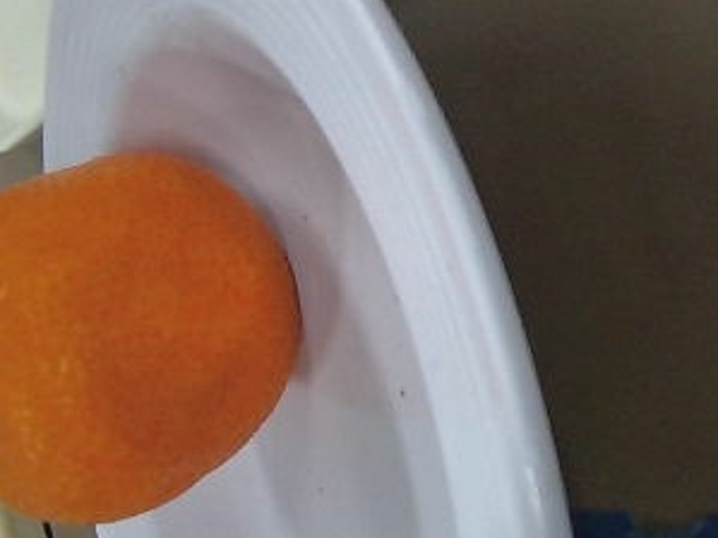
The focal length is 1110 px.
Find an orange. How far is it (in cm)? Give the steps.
Position in the image: (102, 323)
Opposite edges: (21, 185), (197, 478)
Apparent size = sqrt((197 - 21)**2 + (478 - 185)**2) = 342 px
Real size ~ 6.5 cm
Distance from the camera = focal length * real size / apparent size = 1110 * 6.5 / 342 = 21.1 cm
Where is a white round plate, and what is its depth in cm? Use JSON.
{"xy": [224, 34], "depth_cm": 18.2}
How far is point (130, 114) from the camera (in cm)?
22.3
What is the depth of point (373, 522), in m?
0.23
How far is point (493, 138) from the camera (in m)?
0.19
